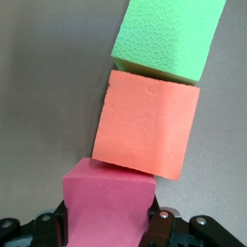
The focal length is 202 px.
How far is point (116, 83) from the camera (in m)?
0.133
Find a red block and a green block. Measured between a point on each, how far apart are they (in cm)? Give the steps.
Red block: pixel (108, 210), depth ≈ 12.1 cm
Green block: pixel (170, 34), depth ≈ 13.0 cm
Difference across the image ≈ 11.8 cm
Depth difference = 13.0 − 12.1 = 0.9 cm
Distance = √(difference across the image² + depth difference²) = √(11.8² + 0.9²) = 11.8 cm
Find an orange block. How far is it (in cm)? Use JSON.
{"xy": [146, 130], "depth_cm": 13.0}
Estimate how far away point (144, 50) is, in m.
0.131
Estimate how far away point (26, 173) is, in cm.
19.6
